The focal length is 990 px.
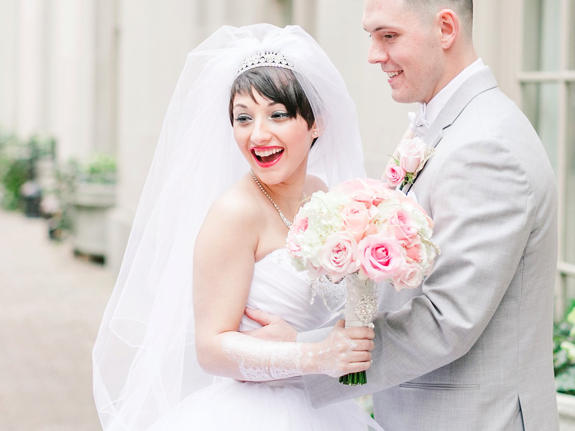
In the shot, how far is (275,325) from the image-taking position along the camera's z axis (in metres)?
2.88

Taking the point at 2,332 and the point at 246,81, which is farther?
the point at 2,332

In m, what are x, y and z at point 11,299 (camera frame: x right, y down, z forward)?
(-3.02, 0.92, 10.68)

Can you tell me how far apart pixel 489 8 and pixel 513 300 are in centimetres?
296

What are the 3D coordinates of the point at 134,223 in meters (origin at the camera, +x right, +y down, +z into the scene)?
(-0.55, 0.03, 3.54)

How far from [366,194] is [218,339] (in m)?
0.67

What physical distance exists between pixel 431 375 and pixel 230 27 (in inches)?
53.0

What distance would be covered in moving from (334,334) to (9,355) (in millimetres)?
6363

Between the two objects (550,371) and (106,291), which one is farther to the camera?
(106,291)

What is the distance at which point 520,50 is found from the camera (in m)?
5.37

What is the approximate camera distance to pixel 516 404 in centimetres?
277

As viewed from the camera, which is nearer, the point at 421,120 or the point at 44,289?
the point at 421,120

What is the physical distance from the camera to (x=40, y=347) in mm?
8673

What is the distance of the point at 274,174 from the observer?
296 cm

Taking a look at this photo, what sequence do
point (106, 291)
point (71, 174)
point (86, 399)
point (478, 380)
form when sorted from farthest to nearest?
point (71, 174), point (106, 291), point (86, 399), point (478, 380)

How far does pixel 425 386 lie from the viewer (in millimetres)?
2868

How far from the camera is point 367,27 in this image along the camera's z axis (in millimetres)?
2834

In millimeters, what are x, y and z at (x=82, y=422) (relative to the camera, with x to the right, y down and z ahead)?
(-1391, 1407, 6686)

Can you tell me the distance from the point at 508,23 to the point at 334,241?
3332 millimetres

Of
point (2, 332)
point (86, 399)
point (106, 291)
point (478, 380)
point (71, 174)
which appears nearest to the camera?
point (478, 380)

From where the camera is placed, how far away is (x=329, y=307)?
303 centimetres

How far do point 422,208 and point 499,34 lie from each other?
2984 millimetres

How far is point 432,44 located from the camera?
2831 mm
